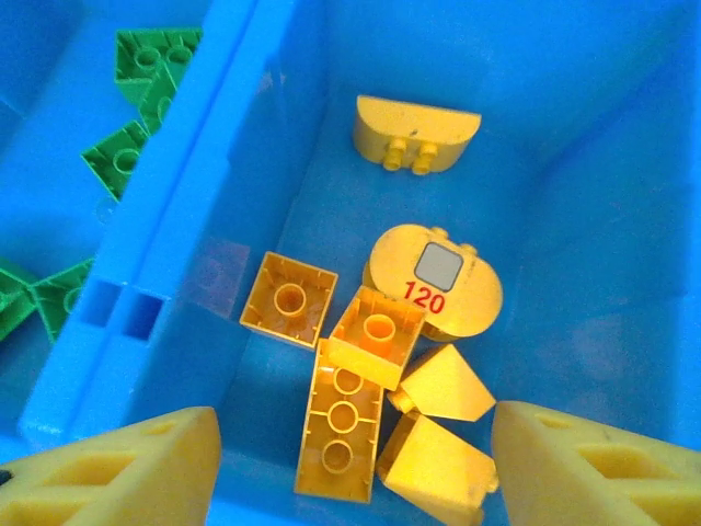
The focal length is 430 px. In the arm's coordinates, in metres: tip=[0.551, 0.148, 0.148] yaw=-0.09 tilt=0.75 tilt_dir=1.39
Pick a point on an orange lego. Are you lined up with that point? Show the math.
Orange lego: at (288, 301)
Where the gripper would land, going straight down: (337, 413)
Error right in the image: about -0.022 m
Error up in the image: about 0.046 m
Image right, in the arm's axes = (cos(yaw), sin(yaw)) = (cos(-0.09), sin(-0.09)) = (0.996, -0.090)
Image up, in the arm's axes = (-sin(yaw), cos(yaw)) = (0.090, 0.996)
Move = error right * image right + error up * image up = -0.022 * (0.996, -0.090) + 0.046 * (0.090, 0.996) = (-0.018, 0.048) m
Goal = tip + move = (0.551, 0.148) + (-0.018, 0.048) = (0.533, 0.196) m
Distance to move = sqrt((-0.018)^2 + 0.048^2) = 0.051 m
Lined up (within 0.02 m)? 0.051 >= 0.02, so no
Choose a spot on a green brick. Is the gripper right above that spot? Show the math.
Green brick: at (55, 295)
Where the gripper would land, going straight down: (337, 413)
Error right in the image: about -0.126 m
Error up in the image: about 0.051 m
Image right, in the arm's axes = (cos(yaw), sin(yaw)) = (cos(-0.09), sin(-0.09)) = (0.996, -0.090)
Image up, in the arm's axes = (-sin(yaw), cos(yaw)) = (0.090, 0.996)
Move = error right * image right + error up * image up = -0.126 * (0.996, -0.090) + 0.051 * (0.090, 0.996) = (-0.121, 0.062) m
Goal = tip + move = (0.551, 0.148) + (-0.121, 0.062) = (0.430, 0.210) m
Distance to move = sqrt((-0.121)^2 + 0.062^2) = 0.136 m
Lined up (within 0.02 m)? 0.136 >= 0.02, so no
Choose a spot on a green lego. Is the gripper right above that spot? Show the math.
Green lego: at (113, 159)
Where the gripper would land, going straight down: (337, 413)
Error right in the image: about -0.111 m
Error up in the image: about 0.119 m
Image right, in the arm's axes = (cos(yaw), sin(yaw)) = (cos(-0.09), sin(-0.09)) = (0.996, -0.090)
Image up, in the arm's axes = (-sin(yaw), cos(yaw)) = (0.090, 0.996)
Move = error right * image right + error up * image up = -0.111 * (0.996, -0.090) + 0.119 * (0.090, 0.996) = (-0.100, 0.129) m
Goal = tip + move = (0.551, 0.148) + (-0.100, 0.129) = (0.451, 0.277) m
Distance to move = sqrt((-0.100)^2 + 0.129^2) = 0.163 m
Lined up (within 0.02 m)? 0.163 >= 0.02, so no
